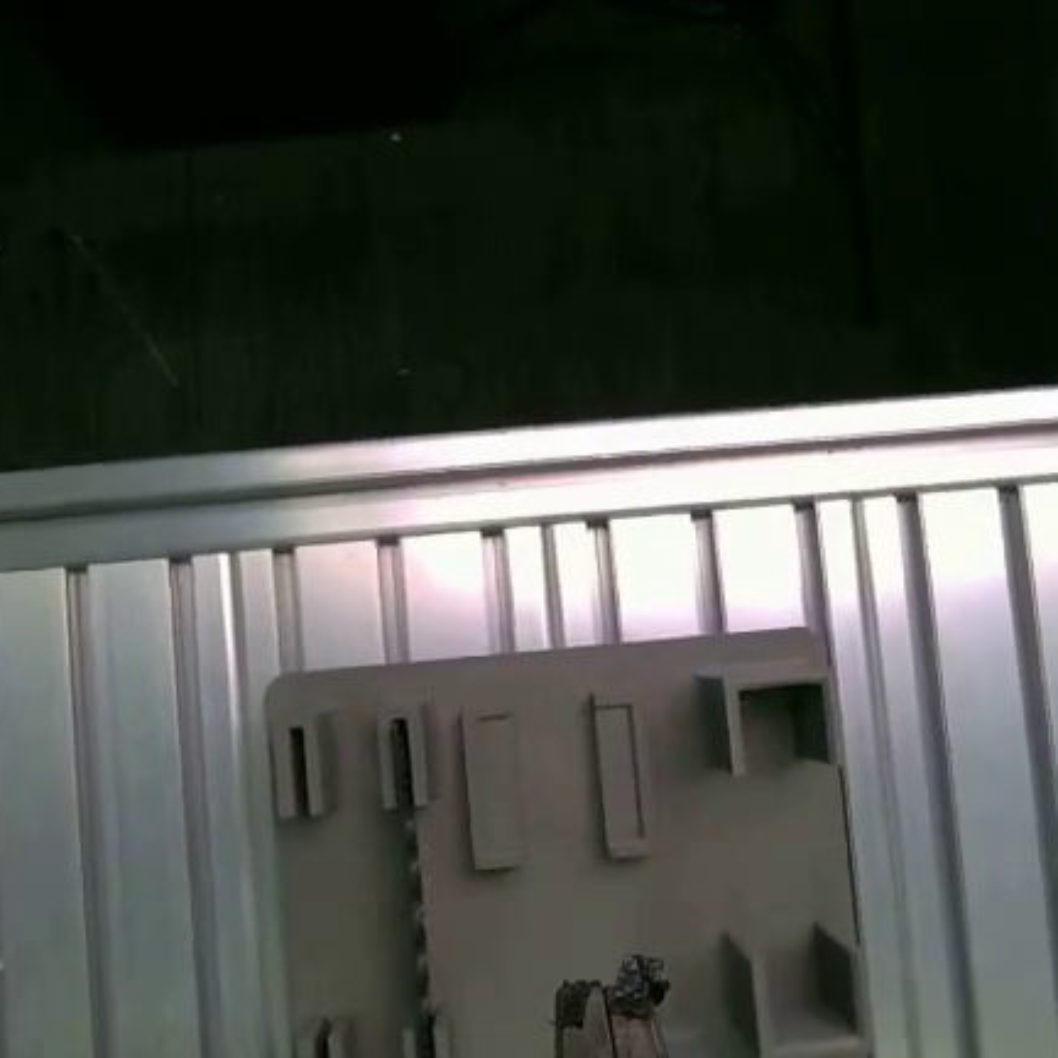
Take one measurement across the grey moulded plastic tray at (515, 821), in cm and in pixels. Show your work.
Physical span ≈ 20.7 cm
Edge pixels: (285, 918), (848, 868)
Span in the image = √((848 - 285)² + (918 - 868)²) = 565 px
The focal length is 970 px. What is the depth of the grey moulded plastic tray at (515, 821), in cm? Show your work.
Distance from the camera = focal length × physical span / span in the image = 970 × 20.7 / 565 = 35.5 cm
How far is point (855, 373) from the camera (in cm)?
118.8
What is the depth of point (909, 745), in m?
0.363
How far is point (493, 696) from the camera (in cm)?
35.5
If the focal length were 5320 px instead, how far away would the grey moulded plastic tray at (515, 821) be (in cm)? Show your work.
Distance from the camera = focal length × physical span / span in the image = 5320 × 20.7 / 565 = 194.9 cm
